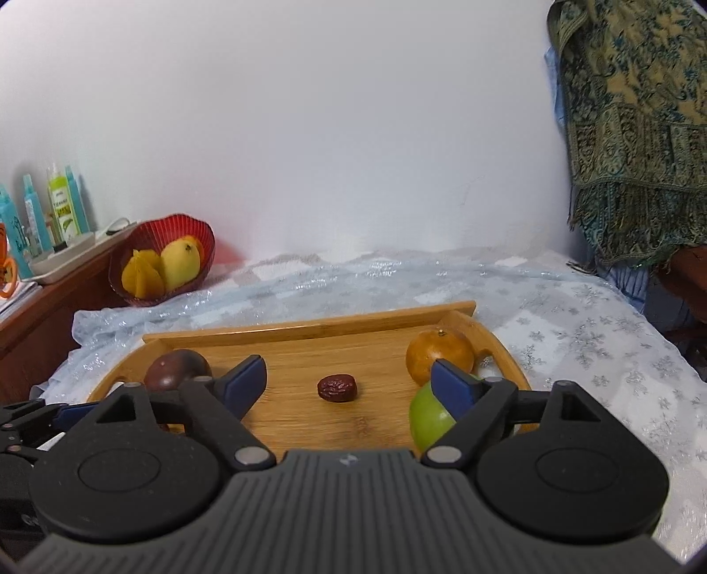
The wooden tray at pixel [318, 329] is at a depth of 13 inches.
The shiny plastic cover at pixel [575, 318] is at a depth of 13 inches.
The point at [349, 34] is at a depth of 19 inches.
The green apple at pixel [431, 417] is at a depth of 7 inches.
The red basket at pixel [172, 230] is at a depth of 24 inches.
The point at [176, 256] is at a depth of 19 inches.
